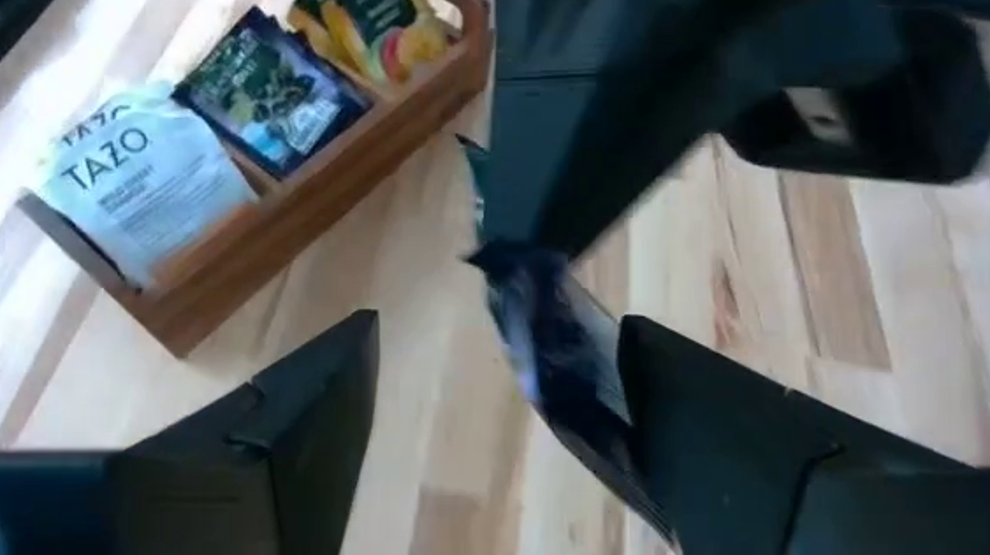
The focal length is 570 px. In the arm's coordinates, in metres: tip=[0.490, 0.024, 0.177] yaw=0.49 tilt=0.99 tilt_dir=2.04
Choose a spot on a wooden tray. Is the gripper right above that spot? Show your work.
Wooden tray: pixel (315, 204)
Going straight down, the gripper lands at: (511, 343)
Error right in the picture ~ -0.079 m
Error up in the picture ~ 0.139 m
Picture right, in the arm's axes = (cos(yaw), sin(yaw)) = (cos(0.49), sin(0.49)) = (0.882, 0.471)
Picture up, in the arm's axes = (-sin(yaw), cos(yaw)) = (-0.471, 0.882)
Move = error right * picture right + error up * picture up = -0.079 * (0.882, 0.471) + 0.139 * (-0.471, 0.882) = (-0.135, 0.085) m
Goal = tip + move = (0.490, 0.024) + (-0.135, 0.085) = (0.355, 0.109) m
Distance to move = sqrt((-0.135)**2 + 0.085**2) = 0.160 m
Lined up (within 0.02 m)? 0.160 >= 0.02, so no
